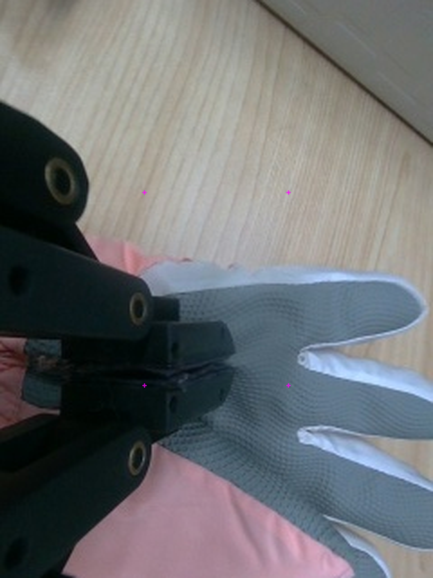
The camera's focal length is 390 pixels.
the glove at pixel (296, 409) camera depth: 16.3 centimeters
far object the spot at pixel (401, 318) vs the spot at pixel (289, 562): the spot at pixel (401, 318)
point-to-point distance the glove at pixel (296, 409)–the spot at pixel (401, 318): 6.2 centimeters
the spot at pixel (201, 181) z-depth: 18.3 centimeters
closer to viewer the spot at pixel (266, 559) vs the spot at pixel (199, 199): the spot at pixel (266, 559)
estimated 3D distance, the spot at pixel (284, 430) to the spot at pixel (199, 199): 10.8 centimeters
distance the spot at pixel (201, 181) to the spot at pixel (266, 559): 15.6 centimeters
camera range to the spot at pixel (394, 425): 17.4 centimeters
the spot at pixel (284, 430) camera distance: 16.1 centimeters
